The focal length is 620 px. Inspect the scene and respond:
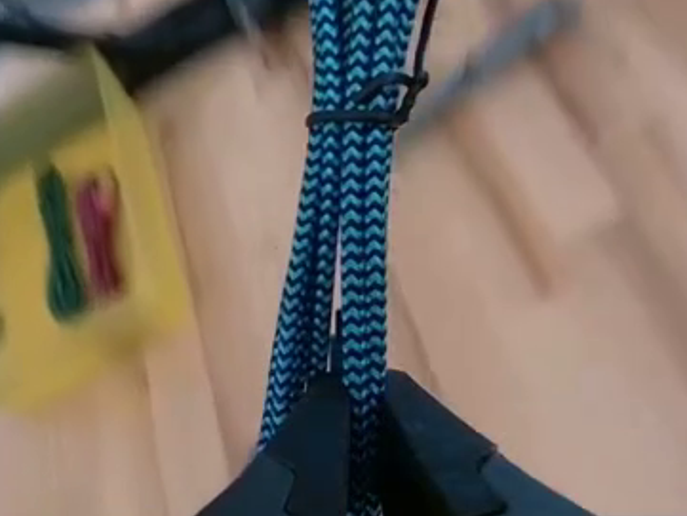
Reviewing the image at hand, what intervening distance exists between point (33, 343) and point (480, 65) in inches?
15.54

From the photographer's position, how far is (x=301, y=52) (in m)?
0.516

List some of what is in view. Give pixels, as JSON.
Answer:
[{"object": "dark tie", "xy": [364, 107]}]

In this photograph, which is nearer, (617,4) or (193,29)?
(617,4)

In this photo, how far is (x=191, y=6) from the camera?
0.562 meters

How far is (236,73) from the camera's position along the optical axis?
1.748 ft

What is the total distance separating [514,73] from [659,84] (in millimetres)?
88

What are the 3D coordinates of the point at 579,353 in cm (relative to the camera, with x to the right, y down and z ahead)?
(12.6, 5.2, 33.7)

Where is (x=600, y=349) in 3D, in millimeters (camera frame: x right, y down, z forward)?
(136, 49, 334)

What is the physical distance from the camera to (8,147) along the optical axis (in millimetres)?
550

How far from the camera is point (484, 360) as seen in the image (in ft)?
1.152

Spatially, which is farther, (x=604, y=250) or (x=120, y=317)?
(x=120, y=317)

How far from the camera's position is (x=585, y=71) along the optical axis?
1.361ft

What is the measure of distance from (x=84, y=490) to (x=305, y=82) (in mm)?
344

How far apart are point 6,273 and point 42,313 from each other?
0.070 m

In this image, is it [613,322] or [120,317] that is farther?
[120,317]

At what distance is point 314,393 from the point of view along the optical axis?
0.310 ft

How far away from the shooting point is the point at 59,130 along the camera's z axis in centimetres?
55.5
